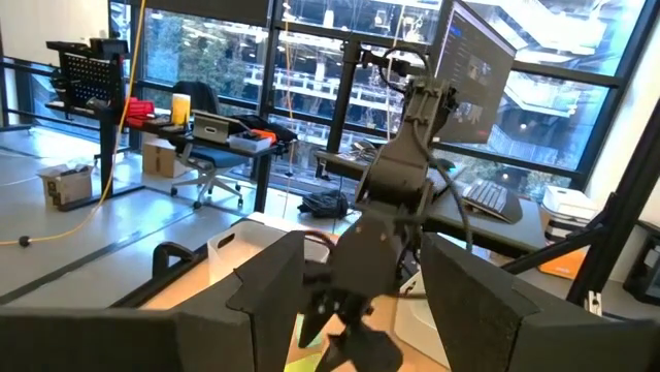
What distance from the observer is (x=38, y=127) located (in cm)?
373.6

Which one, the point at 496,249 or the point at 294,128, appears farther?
the point at 294,128

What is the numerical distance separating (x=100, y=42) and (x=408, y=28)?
8.213 ft

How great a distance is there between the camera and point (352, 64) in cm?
114.7

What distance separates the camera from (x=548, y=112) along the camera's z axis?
3.063m

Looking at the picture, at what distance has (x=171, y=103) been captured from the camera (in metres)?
2.281

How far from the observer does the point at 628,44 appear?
9.108ft

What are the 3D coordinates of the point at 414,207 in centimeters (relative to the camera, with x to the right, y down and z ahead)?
(9.1, 2.0, 37.7)

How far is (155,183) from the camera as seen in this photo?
10.849 feet

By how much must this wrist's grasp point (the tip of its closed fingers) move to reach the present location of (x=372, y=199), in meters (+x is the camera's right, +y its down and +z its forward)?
(0.036, -0.006, 0.277)

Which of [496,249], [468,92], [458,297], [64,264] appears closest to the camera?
[458,297]

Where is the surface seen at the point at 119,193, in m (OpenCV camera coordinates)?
(-1.916, 0.042, 2.958)

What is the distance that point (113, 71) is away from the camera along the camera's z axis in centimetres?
202.5

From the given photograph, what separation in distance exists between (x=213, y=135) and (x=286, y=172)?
1353 millimetres

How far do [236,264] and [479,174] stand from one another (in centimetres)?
312.6

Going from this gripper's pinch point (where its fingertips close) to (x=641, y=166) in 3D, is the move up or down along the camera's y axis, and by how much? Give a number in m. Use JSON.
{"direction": "up", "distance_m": 0.056}

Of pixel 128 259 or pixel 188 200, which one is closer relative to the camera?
pixel 128 259

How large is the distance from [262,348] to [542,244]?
3.602 ft

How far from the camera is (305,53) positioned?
11.170 feet

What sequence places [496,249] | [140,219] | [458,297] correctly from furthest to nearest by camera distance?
[140,219], [496,249], [458,297]

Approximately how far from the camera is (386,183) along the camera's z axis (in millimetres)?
375

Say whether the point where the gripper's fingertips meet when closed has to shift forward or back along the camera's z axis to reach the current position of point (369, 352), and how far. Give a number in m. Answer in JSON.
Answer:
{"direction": "forward", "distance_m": 0.237}

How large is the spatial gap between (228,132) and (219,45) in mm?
1998

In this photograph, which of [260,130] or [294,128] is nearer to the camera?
[260,130]

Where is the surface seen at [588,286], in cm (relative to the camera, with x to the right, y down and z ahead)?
(48.0, 18.3, 61.9)

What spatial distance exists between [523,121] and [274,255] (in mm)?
3599

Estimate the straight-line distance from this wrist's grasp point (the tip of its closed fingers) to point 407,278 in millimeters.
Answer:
647
